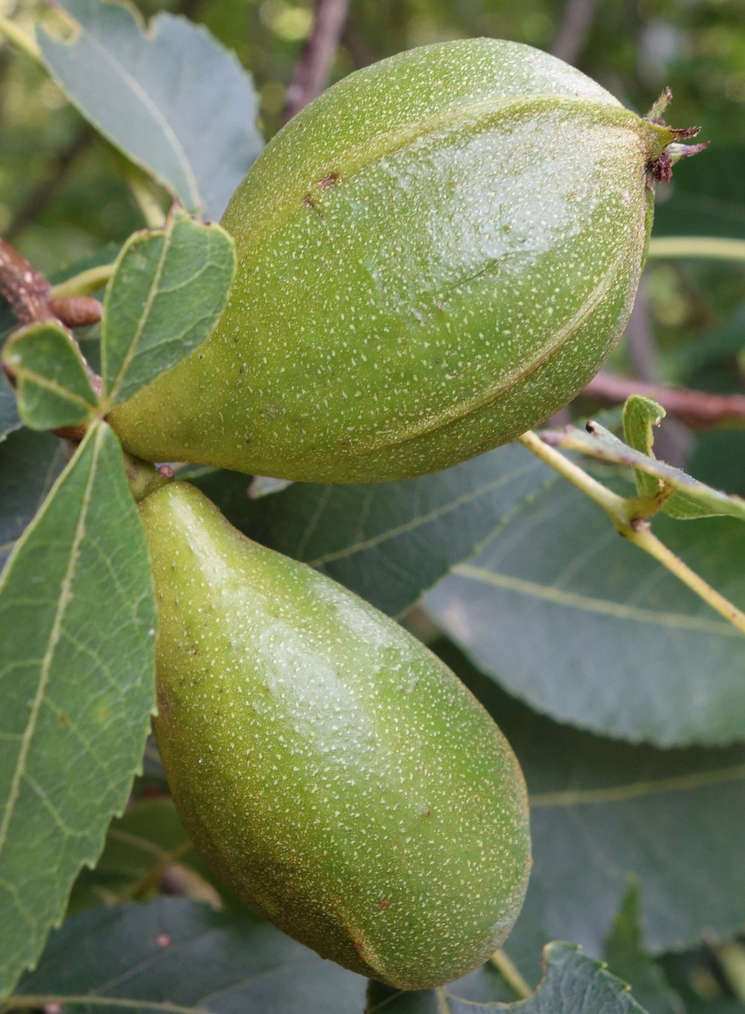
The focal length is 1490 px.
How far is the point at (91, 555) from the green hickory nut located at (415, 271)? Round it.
3 centimetres
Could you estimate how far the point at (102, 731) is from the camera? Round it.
9 centimetres
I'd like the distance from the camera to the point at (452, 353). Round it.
9 centimetres
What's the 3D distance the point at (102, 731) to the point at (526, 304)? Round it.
4 centimetres
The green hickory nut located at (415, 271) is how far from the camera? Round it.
9 centimetres
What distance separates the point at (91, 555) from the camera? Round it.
9 centimetres
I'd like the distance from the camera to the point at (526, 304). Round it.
9 centimetres
